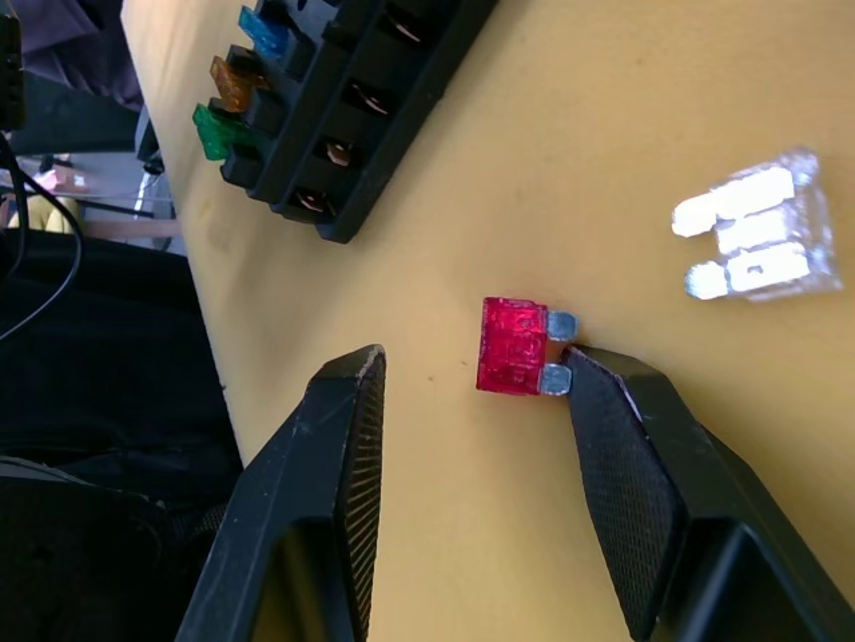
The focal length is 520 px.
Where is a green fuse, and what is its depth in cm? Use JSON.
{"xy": [221, 133], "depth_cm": 13.4}
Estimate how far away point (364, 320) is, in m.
0.15
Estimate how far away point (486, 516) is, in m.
0.10
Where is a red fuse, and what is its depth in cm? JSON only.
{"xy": [517, 328], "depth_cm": 10.0}
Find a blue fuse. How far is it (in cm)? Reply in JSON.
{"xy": [271, 36], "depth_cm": 12.0}
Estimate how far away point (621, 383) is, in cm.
7.4
